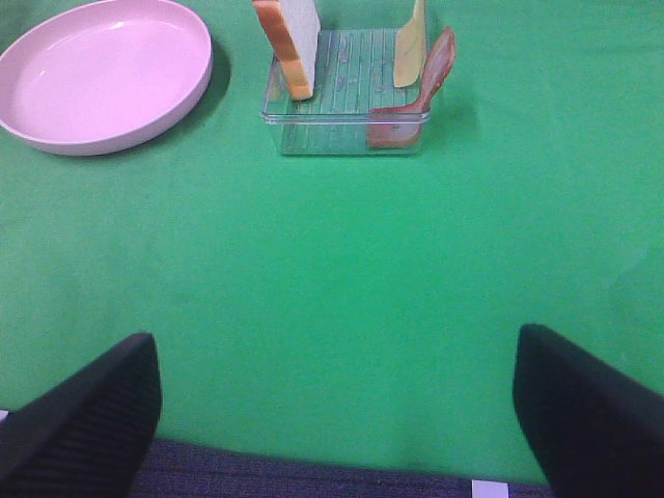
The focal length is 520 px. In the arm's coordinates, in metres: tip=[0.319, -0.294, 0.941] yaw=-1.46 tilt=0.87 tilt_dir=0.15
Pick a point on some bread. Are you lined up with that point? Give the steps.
Bread: at (288, 21)
Where the gripper would land if lowered straight down: (338, 457)
Offset right in the image: about -0.036 m
Offset up in the image: about 0.317 m
Image right, in the arm's axes = (cos(yaw), sin(yaw)) = (cos(-1.46), sin(-1.46)) = (0.111, -0.994)
Image up, in the arm's axes = (-sin(yaw), cos(yaw)) = (0.994, 0.111)
Move = offset right * image right + offset up * image up = -0.036 * (0.111, -0.994) + 0.317 * (0.994, 0.111) = (0.311, 0.071) m
New position = tip + move = (0.319, -0.294) + (0.311, 0.071) = (0.630, -0.223) m
Length of the move = sqrt(0.311^2 + 0.071^2) = 0.319 m
Lined up (within 0.02 m)? 0.319 >= 0.02, so no
